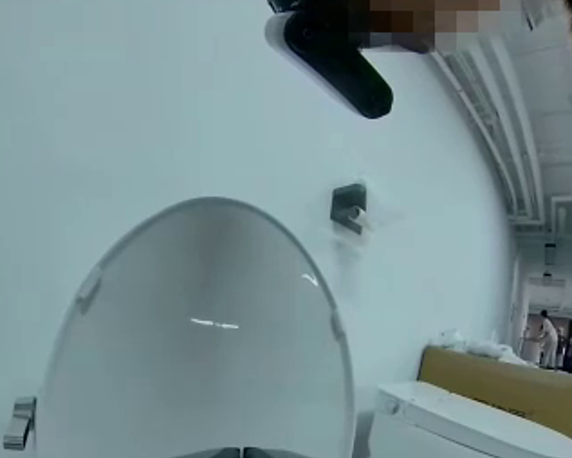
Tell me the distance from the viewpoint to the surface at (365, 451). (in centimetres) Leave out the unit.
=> 89.4
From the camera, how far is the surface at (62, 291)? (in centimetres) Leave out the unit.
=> 39.5
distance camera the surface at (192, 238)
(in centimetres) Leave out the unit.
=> 28.0
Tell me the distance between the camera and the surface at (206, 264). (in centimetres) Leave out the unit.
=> 28.1
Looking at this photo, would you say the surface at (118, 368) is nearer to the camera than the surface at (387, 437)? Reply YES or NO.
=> YES.
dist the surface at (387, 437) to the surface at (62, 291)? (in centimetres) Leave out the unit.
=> 105.1
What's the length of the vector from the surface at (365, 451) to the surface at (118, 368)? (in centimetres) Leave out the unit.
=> 118.3
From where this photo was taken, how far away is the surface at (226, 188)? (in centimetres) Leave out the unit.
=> 67.2
